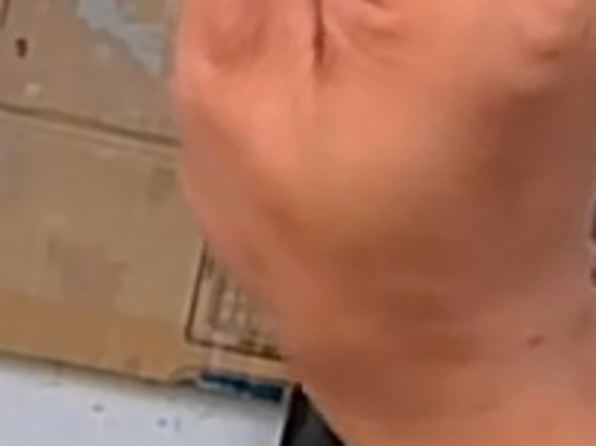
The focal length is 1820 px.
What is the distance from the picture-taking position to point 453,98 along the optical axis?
0.251 metres

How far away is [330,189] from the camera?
0.860 feet

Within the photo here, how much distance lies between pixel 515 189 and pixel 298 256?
1.31 inches

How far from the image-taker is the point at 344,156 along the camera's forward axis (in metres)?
0.260

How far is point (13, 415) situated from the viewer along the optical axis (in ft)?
2.004

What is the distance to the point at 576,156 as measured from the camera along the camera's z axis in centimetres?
27.0

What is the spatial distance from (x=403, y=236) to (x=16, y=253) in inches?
13.68

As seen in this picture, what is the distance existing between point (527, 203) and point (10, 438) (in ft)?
1.239

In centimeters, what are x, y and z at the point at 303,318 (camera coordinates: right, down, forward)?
(0.1, 1.4, 27.7)

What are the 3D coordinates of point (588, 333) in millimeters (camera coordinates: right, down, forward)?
(45, 17, 290)

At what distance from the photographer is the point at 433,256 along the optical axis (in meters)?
0.264

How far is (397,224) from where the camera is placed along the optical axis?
263mm

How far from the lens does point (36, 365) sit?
1.996ft

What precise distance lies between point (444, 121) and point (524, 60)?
1.4 cm

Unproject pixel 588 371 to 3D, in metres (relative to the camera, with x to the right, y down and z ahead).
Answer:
(0.045, 0.023, 0.288)

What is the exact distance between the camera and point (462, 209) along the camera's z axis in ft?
0.851
